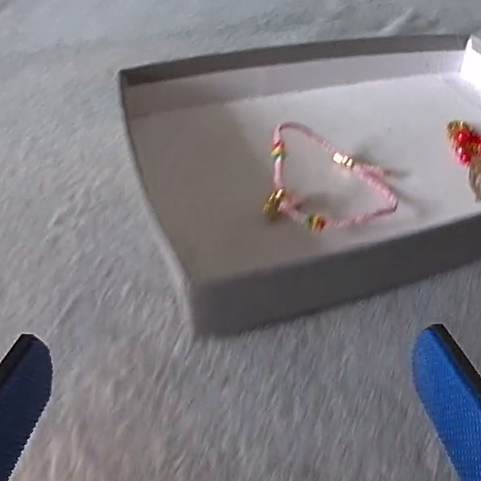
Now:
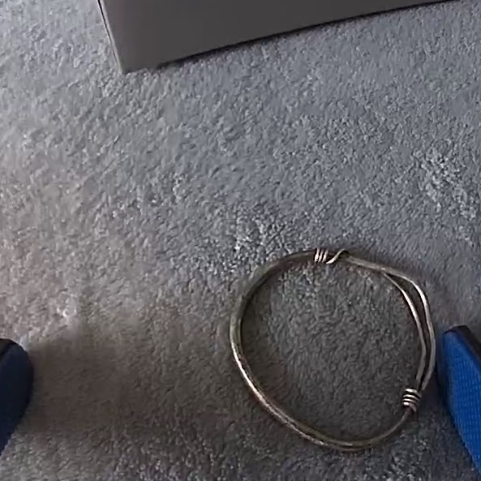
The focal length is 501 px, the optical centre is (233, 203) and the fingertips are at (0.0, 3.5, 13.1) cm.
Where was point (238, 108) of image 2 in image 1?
[288, 383]
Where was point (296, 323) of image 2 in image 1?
out of view
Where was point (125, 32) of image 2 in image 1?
[200, 317]
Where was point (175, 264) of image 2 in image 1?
out of view
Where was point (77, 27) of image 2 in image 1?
[142, 268]
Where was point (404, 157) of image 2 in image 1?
[413, 431]
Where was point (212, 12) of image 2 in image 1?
[272, 302]
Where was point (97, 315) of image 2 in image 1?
out of view
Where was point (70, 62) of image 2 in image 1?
[140, 310]
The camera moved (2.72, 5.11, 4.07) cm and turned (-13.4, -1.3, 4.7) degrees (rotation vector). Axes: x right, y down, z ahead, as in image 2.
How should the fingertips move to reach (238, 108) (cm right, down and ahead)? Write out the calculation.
Match in image 1: (288, 383)
Lens distortion: too large to triangulate
Depth ~ 15.0 cm
Right of the camera = (x - centre x) * depth / focal length = (238 - 233) * 15.0 / 501 = 0.1 cm
Down from the camera = (y - centre y) * depth / focal length = (108 - 203) * 15.0 / 501 = -2.8 cm
Offset = (right, down, depth) - fingertips = (0.1, -2.8, 15.0) - (0.0, 3.5, 13.1) = (0.1, -6.3, 1.9) cm
If I closed now, would that point be between the fingertips? no
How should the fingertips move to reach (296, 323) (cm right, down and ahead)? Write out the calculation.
Match in image 1: out of view, so can't triangulate
Depth ~ 10.8 cm
Right of the camera = (x - centre x) * depth / focal length = (296 - 233) * 10.8 / 501 = 1.4 cm
Down from the camera = (y - centre y) * depth / focal length = (323 - 203) * 10.8 / 501 = 2.6 cm
Offset = (right, down, depth) - fingertips = (1.4, 2.6, 10.8) - (0.0, 3.5, 13.1) = (1.4, -0.9, -2.3) cm
If I closed now, would that point be between the fingertips? maybe
